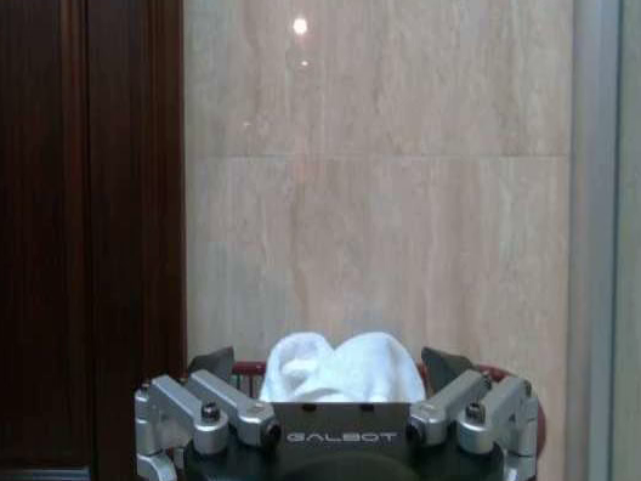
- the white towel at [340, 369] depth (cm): 40.7
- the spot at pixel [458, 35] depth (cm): 51.6
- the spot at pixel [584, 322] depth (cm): 50.6
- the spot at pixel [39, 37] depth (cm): 60.4
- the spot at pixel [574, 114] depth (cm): 51.7
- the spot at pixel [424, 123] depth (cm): 52.0
